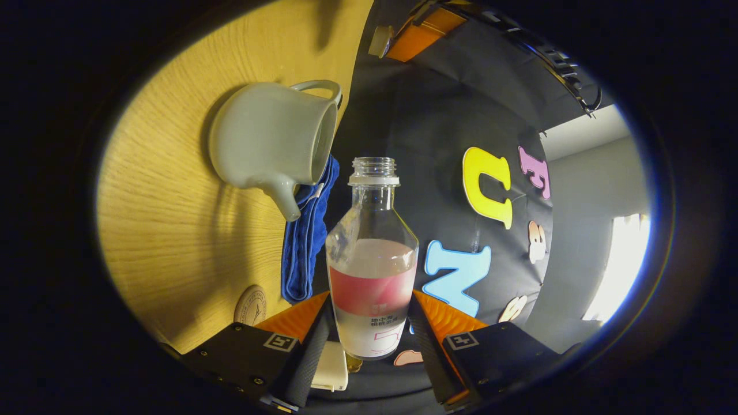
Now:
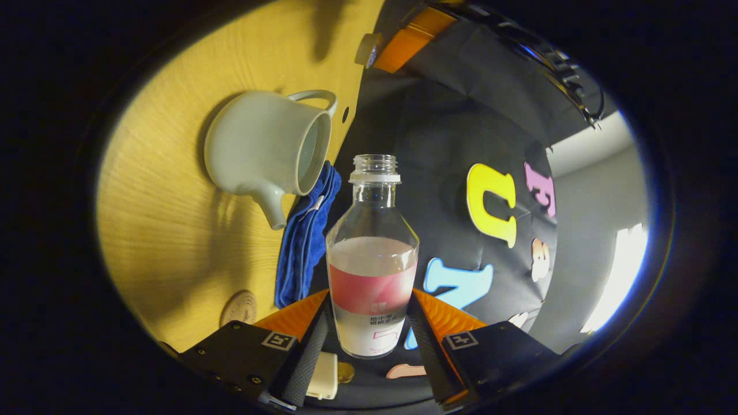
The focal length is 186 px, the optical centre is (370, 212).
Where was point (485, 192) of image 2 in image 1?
[481, 175]
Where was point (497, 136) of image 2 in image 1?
[491, 120]
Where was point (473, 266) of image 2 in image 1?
[471, 247]
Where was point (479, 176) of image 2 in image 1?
[475, 159]
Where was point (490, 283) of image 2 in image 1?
[489, 265]
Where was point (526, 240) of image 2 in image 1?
[522, 222]
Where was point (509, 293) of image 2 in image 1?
[508, 274]
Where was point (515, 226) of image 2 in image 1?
[510, 208]
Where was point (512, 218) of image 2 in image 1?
[507, 200]
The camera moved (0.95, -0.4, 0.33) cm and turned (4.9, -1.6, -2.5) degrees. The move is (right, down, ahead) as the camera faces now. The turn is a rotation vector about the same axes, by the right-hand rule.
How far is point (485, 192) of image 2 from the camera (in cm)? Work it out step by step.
In image 1: (481, 175)
Lens distortion: too large to triangulate
Depth ~ 57.8 cm
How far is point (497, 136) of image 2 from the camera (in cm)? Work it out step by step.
In image 1: (491, 120)
Lens distortion: too large to triangulate
Depth ~ 52.1 cm
